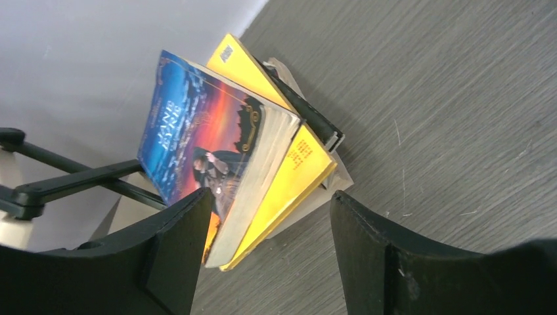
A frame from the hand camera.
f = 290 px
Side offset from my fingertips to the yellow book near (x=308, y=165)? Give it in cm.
right by 2.9 cm

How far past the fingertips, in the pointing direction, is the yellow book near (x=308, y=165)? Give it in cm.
5.5 cm

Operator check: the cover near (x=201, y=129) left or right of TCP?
left

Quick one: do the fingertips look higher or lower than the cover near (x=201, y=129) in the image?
lower

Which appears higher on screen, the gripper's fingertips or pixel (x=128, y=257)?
the gripper's fingertips

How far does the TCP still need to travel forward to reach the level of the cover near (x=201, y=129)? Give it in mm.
111 mm

